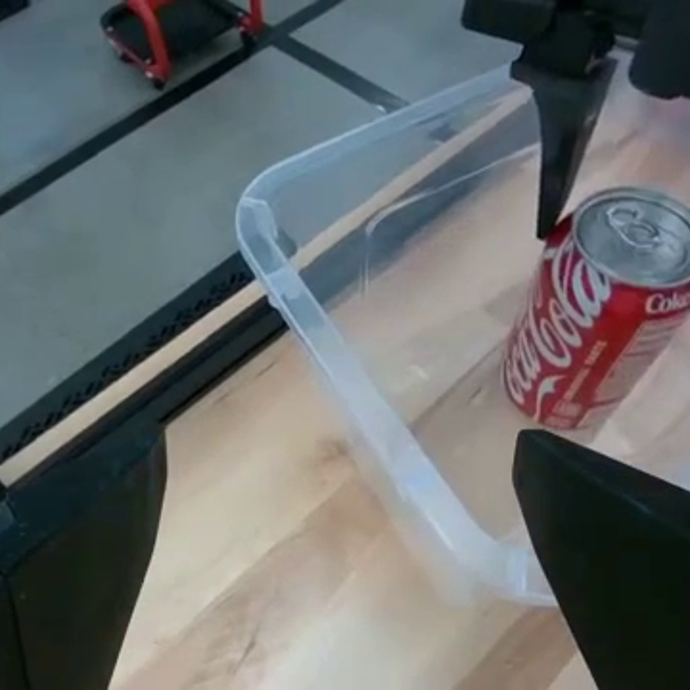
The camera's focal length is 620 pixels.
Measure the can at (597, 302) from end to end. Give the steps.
Physical span ≈ 12.5 cm
Opposite edges: (517, 405), (677, 201)
Span in the image = √((677 − 517)² + (405 − 201)²) = 259 px
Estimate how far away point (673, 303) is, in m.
0.24
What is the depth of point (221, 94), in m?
1.84
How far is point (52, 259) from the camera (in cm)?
154.7
